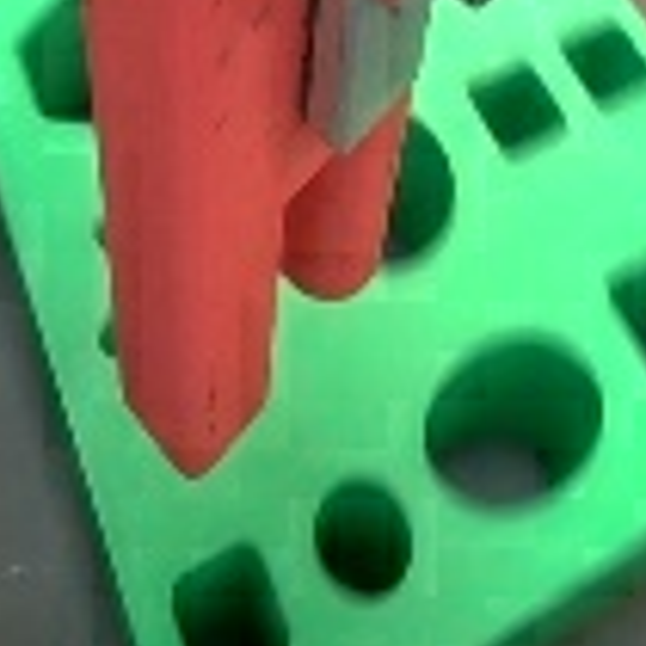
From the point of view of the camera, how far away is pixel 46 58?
0.34 m

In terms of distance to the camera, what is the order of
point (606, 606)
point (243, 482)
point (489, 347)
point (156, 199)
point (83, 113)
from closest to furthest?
1. point (156, 199)
2. point (243, 482)
3. point (489, 347)
4. point (606, 606)
5. point (83, 113)

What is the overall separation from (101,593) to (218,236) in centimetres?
18.4

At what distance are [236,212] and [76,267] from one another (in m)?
0.16

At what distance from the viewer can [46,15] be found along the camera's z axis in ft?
1.08

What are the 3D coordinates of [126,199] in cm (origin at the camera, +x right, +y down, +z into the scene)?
(-3.0, -1.4, 14.2)

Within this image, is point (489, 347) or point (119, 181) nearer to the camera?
point (119, 181)

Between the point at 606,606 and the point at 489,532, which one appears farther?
the point at 606,606

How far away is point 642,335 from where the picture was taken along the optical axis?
34.8 cm

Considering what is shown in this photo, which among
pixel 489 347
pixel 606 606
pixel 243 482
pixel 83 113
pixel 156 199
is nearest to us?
pixel 156 199

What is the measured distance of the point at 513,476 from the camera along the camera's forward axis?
1.082 feet

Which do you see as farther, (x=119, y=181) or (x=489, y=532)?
(x=489, y=532)

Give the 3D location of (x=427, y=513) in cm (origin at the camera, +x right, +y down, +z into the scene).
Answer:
(2.8, 3.8, 27.1)

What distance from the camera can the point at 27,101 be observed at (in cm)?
31.1

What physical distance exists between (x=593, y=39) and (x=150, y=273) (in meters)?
0.25

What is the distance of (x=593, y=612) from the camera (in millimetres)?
318

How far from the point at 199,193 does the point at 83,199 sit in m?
0.18

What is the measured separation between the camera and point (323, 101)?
13.4 cm

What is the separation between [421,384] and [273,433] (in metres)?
0.04

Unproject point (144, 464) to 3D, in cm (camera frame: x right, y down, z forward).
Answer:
(-5.0, 2.9, 26.6)

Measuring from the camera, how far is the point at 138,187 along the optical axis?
0.14 meters

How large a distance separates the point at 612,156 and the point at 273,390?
13.1 centimetres

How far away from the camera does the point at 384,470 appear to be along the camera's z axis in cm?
27.5
